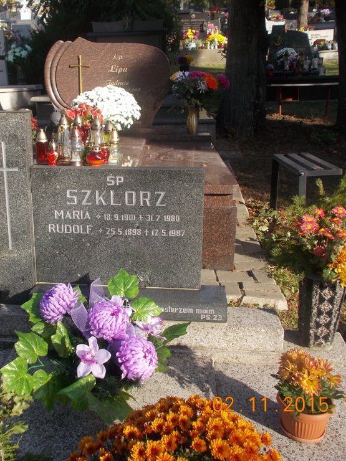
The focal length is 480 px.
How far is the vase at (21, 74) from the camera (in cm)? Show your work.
Endpoints: (19, 65), (22, 84)
Physical span ≈ 25.9 cm
Span in the image = √((22 − 19)² + (84 − 65)²) = 19 px
Depth = focal length × physical span ÷ span in the image = 480 × 25.9 ÷ 19 = 654.3 cm
